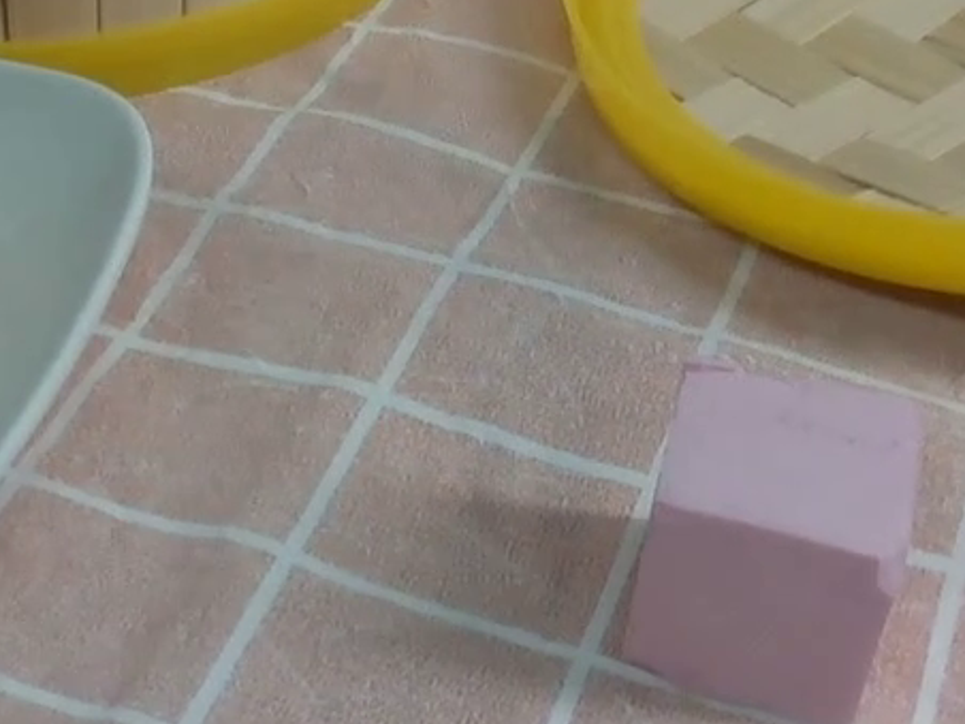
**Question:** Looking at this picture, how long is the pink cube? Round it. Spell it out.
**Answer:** Five centimetres.

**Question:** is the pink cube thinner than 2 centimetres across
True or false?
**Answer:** False.

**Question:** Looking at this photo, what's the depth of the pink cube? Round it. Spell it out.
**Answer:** Twenty-six centimetres.

